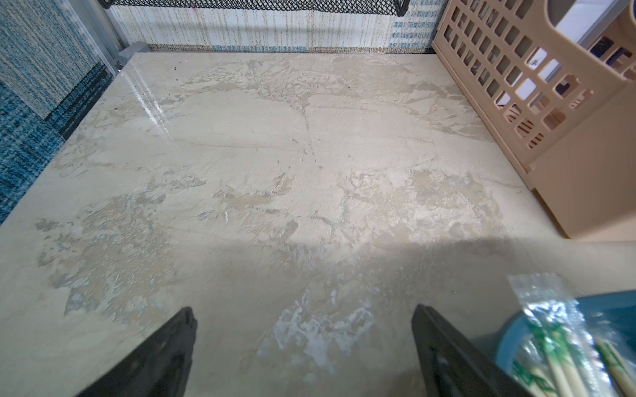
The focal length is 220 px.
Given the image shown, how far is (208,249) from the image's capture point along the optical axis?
16.4 cm

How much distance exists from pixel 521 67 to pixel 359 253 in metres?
0.232

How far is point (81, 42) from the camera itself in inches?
12.25

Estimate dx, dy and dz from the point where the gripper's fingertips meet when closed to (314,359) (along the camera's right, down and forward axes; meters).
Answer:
(0.003, 0.041, 0.035)

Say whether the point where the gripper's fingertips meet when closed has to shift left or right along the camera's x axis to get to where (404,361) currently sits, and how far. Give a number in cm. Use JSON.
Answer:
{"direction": "right", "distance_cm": 5.7}

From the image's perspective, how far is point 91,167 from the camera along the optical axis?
20.3 cm

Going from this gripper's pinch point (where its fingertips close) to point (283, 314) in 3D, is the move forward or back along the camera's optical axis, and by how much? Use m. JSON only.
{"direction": "forward", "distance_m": 0.047}

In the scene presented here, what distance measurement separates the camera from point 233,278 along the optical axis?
6.04 inches

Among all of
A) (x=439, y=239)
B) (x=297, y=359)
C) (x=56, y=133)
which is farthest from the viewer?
(x=56, y=133)

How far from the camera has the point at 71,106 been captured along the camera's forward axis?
279 millimetres

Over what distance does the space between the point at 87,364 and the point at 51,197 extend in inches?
5.45

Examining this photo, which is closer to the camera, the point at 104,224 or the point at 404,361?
the point at 404,361

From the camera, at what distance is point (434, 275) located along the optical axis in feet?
0.514

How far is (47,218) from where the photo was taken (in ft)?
0.574

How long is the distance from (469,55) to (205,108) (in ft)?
1.069

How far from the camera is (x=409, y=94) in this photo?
0.274 metres

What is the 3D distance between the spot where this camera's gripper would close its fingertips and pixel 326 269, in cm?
6.4

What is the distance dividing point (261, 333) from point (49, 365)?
0.120 metres

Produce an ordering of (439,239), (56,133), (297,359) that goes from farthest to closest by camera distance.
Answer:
(56,133) → (439,239) → (297,359)

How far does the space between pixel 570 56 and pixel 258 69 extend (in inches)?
11.97

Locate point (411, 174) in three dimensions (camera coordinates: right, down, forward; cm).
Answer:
(9.5, -1.6, 20.6)

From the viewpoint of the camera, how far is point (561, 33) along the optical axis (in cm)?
17.9

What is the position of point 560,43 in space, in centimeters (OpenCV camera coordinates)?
(20.5, -11.4, 18.0)

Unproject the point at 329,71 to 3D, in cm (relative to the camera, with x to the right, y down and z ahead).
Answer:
(2.7, -15.2, 29.8)

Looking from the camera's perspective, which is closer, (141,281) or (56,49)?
(141,281)

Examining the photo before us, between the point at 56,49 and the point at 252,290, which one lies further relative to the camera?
the point at 56,49

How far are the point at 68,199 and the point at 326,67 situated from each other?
305 millimetres
